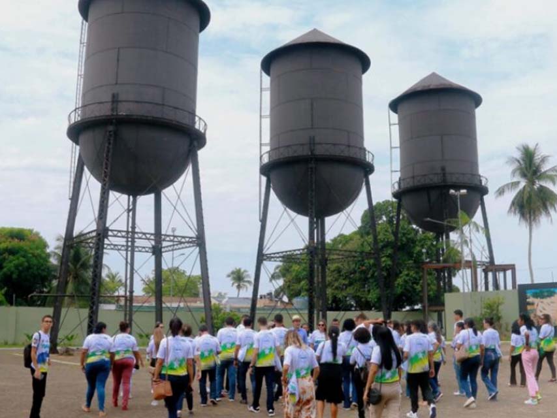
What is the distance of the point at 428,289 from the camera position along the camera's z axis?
156 ft

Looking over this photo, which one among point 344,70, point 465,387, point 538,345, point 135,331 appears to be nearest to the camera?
point 465,387

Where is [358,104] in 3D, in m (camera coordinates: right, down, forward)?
(3.94, -5.11, 30.80)

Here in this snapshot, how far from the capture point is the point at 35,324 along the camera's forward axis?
132 ft

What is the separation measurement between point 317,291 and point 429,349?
22412mm

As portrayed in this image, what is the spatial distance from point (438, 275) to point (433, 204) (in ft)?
30.0

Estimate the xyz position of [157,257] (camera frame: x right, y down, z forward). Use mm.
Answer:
(-5530, 2229, 28953)

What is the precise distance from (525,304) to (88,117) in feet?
88.0

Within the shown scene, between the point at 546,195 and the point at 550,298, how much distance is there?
13042 millimetres

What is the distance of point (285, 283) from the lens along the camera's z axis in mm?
59969

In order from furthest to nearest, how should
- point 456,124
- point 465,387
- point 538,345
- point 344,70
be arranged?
point 456,124 > point 344,70 > point 538,345 > point 465,387

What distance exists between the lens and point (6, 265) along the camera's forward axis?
50285mm

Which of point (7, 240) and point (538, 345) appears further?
point (7, 240)

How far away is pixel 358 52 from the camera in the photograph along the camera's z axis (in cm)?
3103

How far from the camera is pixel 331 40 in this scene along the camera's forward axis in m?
30.7

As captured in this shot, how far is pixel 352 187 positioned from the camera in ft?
99.3

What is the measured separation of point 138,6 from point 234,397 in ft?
57.3

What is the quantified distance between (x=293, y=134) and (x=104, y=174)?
9.71m

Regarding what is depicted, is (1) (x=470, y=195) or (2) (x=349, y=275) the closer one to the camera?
(1) (x=470, y=195)

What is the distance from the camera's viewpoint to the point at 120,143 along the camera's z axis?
2450 cm

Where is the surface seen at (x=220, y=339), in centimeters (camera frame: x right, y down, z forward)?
(-125, 281, 1360)

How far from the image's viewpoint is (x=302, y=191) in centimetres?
3023

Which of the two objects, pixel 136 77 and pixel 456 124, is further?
pixel 456 124
